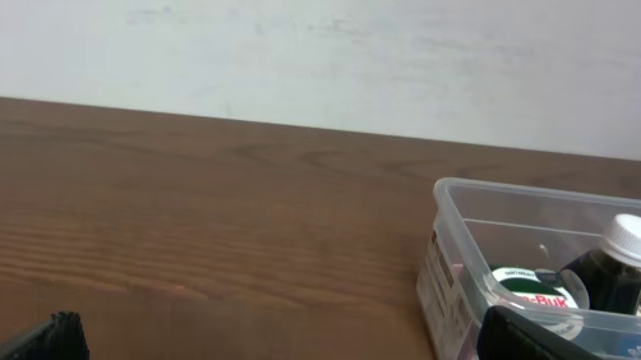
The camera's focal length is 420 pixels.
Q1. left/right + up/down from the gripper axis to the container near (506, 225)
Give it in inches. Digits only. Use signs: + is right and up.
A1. [7.3, -4.0]

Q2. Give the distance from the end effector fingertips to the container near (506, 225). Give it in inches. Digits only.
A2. 11.7

